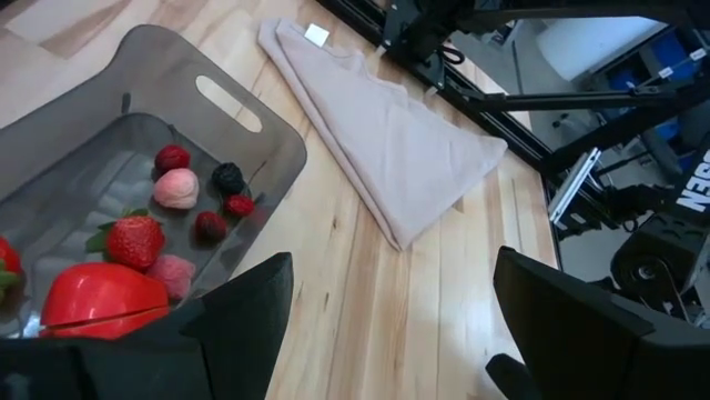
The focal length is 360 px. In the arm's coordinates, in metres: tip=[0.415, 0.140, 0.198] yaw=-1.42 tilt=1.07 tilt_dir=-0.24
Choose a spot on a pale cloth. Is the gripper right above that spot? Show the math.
Pale cloth: pixel (415, 161)
Going straight down, the gripper lands at: (211, 366)
Offset right in the image ≈ 0.197 m
Offset up in the image ≈ 0.264 m
Image right, in the arm's axes = (cos(yaw), sin(yaw)) = (cos(-1.42), sin(-1.42)) = (0.150, -0.989)
Image up, in the arm's axes = (-sin(yaw), cos(yaw)) = (0.989, 0.150)
Move = offset right * image right + offset up * image up = 0.197 * (0.150, -0.989) + 0.264 * (0.989, 0.150) = (0.291, -0.155) m
Goal = tip + move = (0.415, 0.140) + (0.291, -0.155) = (0.706, -0.015) m
Distance to move = sqrt(0.291^2 + (-0.155)^2) = 0.330 m
Lined up (within 0.02 m)? 0.330 >= 0.02, so no
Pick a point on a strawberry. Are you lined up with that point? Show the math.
Strawberry: pixel (137, 238)
Going straight down, the gripper lands at: (211, 366)
Offset right in the image ≈ -0.070 m
Offset up in the image ≈ 0.060 m
Image right, in the arm's axes = (cos(yaw), sin(yaw)) = (cos(-1.42), sin(-1.42)) = (0.150, -0.989)
Image up, in the arm's axes = (-sin(yaw), cos(yaw)) = (0.989, 0.150)
Move = offset right * image right + offset up * image up = -0.070 * (0.150, -0.989) + 0.060 * (0.989, 0.150) = (0.049, 0.078) m
Goal = tip + move = (0.415, 0.140) + (0.049, 0.078) = (0.464, 0.218) m
Distance to move = sqrt(0.049^2 + 0.078^2) = 0.092 m
Lined up (within 0.02 m)? 0.092 >= 0.02, so no
